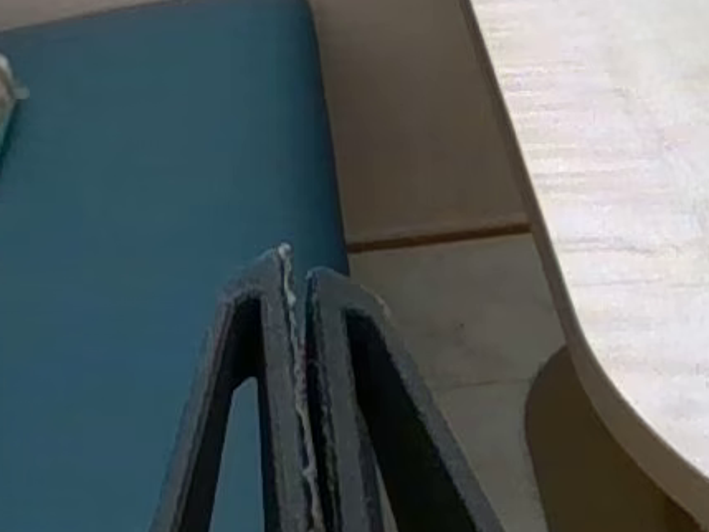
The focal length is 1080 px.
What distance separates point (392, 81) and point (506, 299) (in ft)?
1.257

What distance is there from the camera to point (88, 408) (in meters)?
0.873

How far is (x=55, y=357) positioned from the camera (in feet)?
3.051

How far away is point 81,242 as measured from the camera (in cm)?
106.7

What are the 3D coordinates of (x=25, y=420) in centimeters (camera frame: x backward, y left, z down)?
(-86.7, 27.4, 12.8)

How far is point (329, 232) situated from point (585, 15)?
50.3cm

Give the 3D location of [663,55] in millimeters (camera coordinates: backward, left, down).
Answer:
(-566, -151, -104)

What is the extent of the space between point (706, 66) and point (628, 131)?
71mm

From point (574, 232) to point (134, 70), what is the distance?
39.49 inches

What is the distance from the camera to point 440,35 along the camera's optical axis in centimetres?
166.1

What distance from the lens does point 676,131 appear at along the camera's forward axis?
0.509 meters

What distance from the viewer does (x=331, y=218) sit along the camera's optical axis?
43.54 inches

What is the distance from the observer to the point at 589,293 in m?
0.424

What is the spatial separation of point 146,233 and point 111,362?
7.58 inches

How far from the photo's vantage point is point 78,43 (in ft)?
4.707

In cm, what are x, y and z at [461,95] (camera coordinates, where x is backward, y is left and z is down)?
(-172.1, -16.2, -26.4)

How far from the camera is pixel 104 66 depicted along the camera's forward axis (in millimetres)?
1373

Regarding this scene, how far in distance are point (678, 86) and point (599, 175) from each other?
0.087 metres
